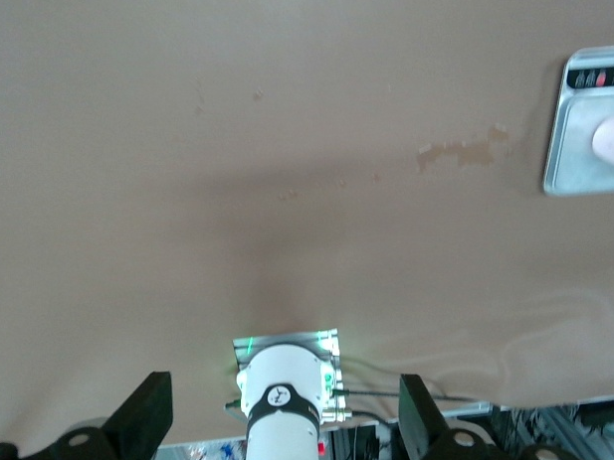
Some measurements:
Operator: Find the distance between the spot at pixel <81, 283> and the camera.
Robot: 65.7 centimeters
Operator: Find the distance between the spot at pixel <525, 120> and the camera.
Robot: 56.8 centimeters
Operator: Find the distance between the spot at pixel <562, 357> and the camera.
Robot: 76.7 centimeters
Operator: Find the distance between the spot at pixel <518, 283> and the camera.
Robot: 68.8 centimeters
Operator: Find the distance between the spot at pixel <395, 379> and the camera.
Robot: 77.3 centimeters
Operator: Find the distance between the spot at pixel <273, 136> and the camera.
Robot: 56.7 centimeters
